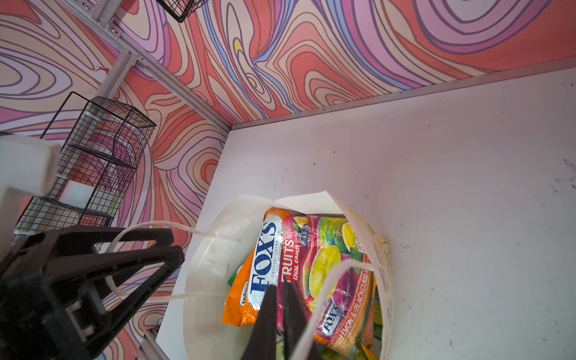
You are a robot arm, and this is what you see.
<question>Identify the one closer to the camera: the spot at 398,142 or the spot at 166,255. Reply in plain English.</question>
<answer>Looks like the spot at 166,255.</answer>
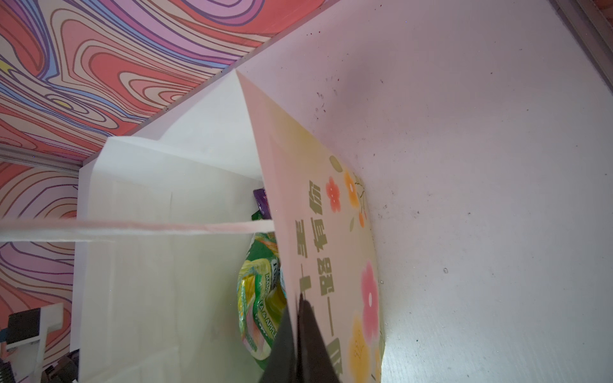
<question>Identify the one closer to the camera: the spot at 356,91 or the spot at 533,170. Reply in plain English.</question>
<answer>Looks like the spot at 533,170.</answer>
